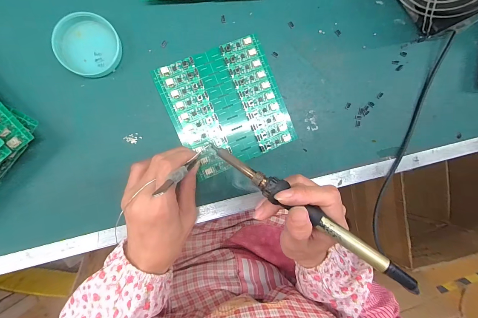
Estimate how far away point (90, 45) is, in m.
0.262
